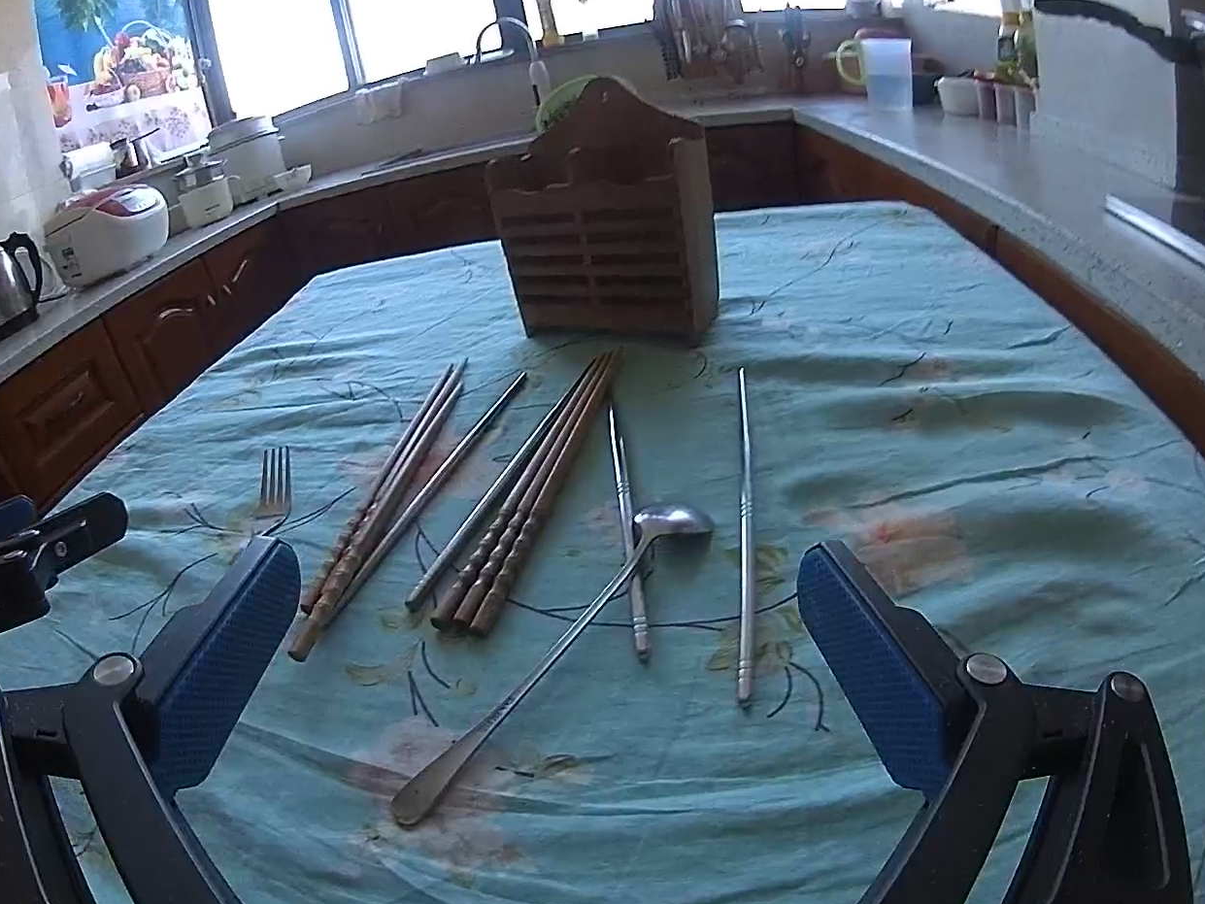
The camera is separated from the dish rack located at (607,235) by 36 cm.
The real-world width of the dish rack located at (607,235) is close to 14 cm.
